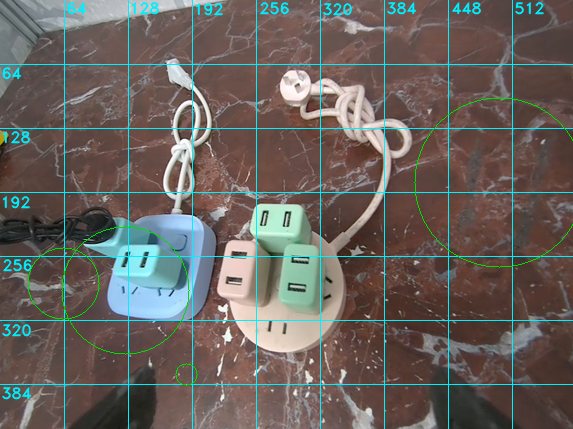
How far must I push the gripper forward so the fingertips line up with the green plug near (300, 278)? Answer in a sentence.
The approach depth from the fingertips to the green plug near (300, 278) is about 8.9 cm.
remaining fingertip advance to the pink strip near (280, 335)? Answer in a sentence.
Looking down the gripper's axis, the fingertips are behind the pink strip near (280, 335) by 9.6 cm.
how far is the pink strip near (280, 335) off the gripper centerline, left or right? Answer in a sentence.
The left/right gap between the gripper fingers and the pink strip near (280, 335) measures 0.5 cm to the left.
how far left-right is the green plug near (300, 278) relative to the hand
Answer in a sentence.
The arm's lateral step to align the jaws with the green plug near (300, 278) is 0.9 cm to the right.
